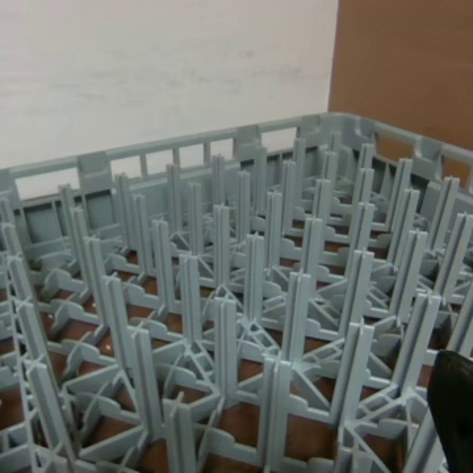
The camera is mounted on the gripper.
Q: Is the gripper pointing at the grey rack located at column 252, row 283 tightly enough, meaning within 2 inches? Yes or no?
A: no
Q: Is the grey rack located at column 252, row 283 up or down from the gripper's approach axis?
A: You'd move down.
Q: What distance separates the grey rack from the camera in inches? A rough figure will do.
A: The grey rack sits about 13 inches away.
